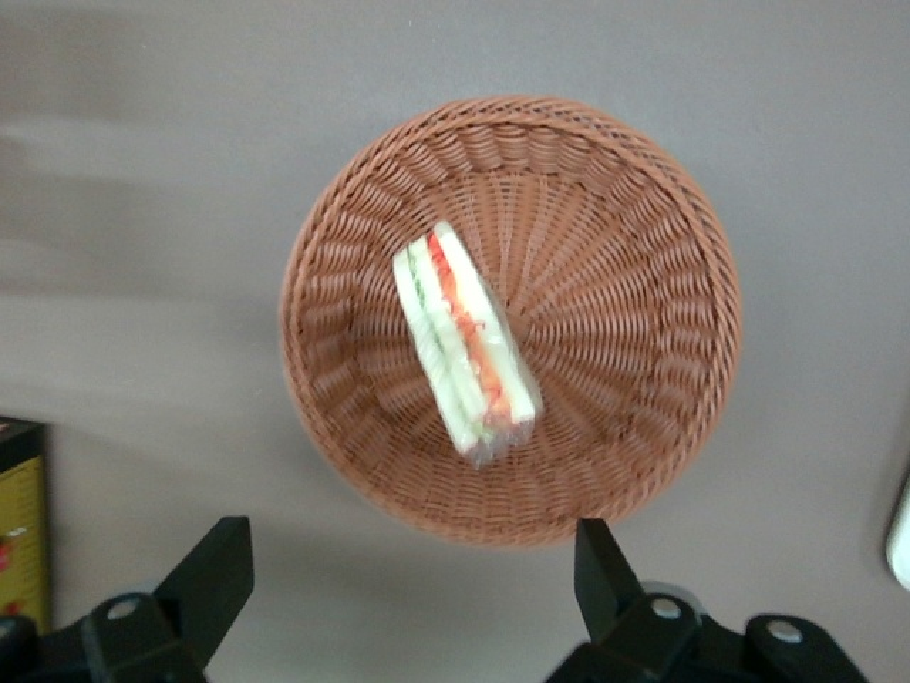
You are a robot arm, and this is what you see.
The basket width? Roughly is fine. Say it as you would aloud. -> two hundred ninety millimetres
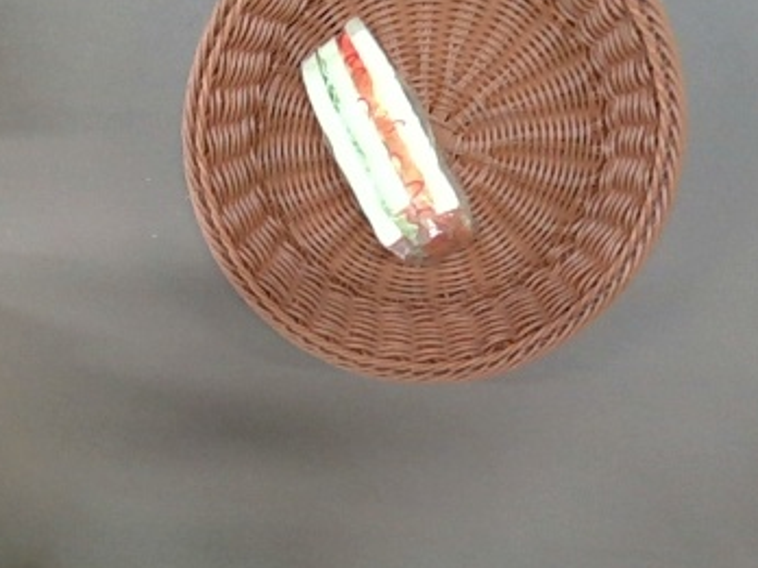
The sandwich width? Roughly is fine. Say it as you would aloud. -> fifty-two millimetres
